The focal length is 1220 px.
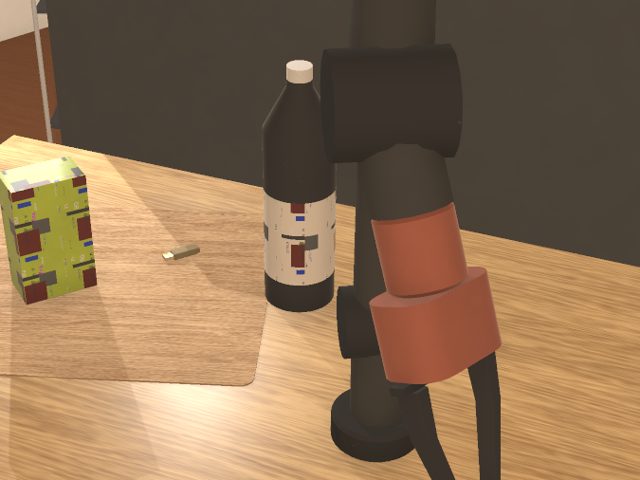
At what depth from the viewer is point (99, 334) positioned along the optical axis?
58.05 inches

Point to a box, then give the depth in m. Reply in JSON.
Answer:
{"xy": [47, 229], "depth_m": 1.490}

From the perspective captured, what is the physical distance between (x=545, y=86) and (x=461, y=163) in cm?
18.1

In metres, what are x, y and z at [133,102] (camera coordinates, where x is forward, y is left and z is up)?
(1.991, 0.304, 0.223)

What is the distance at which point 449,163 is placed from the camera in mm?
1819

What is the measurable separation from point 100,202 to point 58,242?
0.252 meters

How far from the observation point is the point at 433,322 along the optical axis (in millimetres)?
777

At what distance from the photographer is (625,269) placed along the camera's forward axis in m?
1.612

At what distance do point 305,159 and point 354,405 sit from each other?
11.69 inches

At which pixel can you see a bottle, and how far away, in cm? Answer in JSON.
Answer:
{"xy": [298, 198], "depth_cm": 143.3}

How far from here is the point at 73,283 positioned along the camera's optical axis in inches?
60.82

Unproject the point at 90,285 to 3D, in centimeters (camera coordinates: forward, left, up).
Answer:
(155.9, 29.3, -5.7)

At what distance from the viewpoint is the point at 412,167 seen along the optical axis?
2.525 ft

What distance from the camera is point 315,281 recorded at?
1.499m

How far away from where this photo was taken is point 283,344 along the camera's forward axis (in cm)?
146.4

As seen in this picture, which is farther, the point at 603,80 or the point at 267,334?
the point at 603,80

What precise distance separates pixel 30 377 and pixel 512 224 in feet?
2.533

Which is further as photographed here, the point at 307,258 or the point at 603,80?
the point at 603,80

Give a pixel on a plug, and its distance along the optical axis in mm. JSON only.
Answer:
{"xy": [181, 252], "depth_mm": 1617}
